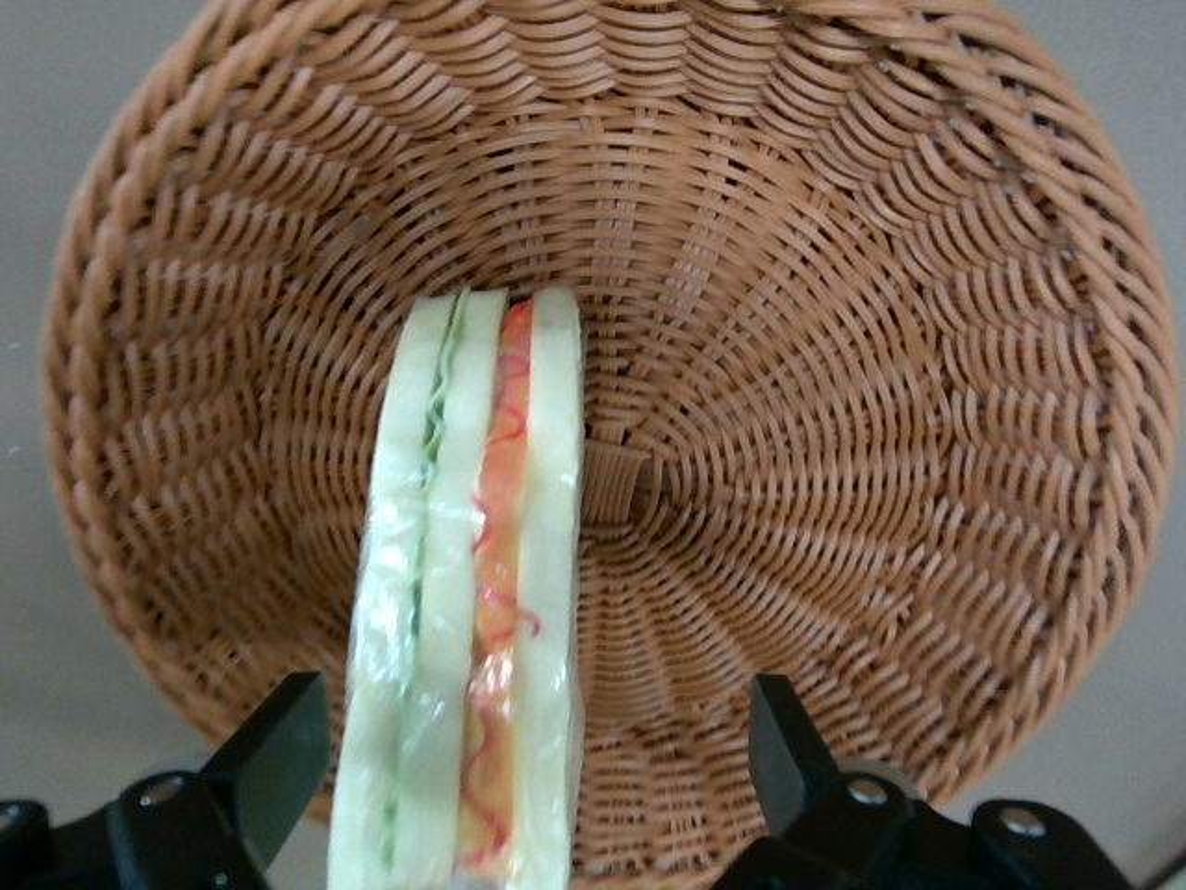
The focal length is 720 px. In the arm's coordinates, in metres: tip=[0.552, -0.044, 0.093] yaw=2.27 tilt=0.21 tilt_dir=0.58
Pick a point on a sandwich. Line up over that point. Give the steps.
Sandwich: pixel (473, 594)
Spot straight below the gripper: (544, 684)
Gap right in the picture ≈ -0.015 m
Gap up in the picture ≈ 0.021 m
Picture right, in the arm's axes = (cos(yaw), sin(yaw)) = (cos(2.27), sin(2.27)) = (-0.644, 0.765)
Picture up, in the arm's axes = (-sin(yaw), cos(yaw)) = (-0.765, -0.644)
Move = gap right × picture right + gap up × picture up = -0.015 × (-0.644, 0.765) + 0.021 × (-0.765, -0.644) = (-0.006, -0.025) m
New position = tip + move = (0.552, -0.044) + (-0.006, -0.025) = (0.546, -0.069) m
Distance to move = √((-0.006)² + (-0.025)²) = 0.026 m
Lined up already (within 0.02 m)? 0.026 ≥ 0.02, so no
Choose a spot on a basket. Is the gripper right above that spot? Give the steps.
Basket: pixel (832, 373)
Spot straight below the gripper: (544, 684)
Gap right in the picture ≈ 0.082 m
Gap up in the picture ≈ 0.051 m
Picture right, in the arm's axes = (cos(yaw), sin(yaw)) = (cos(2.27), sin(2.27)) = (-0.644, 0.765)
Picture up, in the arm's axes = (-sin(yaw), cos(yaw)) = (-0.765, -0.644)
Move = gap right × picture right + gap up × picture up = 0.082 × (-0.644, 0.765) + 0.051 × (-0.765, -0.644) = (-0.092, 0.030) m
New position = tip + move = (0.552, -0.044) + (-0.092, 0.030) = (0.460, -0.014) m
Distance to move = √((-0.092)² + 0.030²) = 0.097 m
Lined up (within 0.02 m)? 0.097 ≥ 0.02, so no
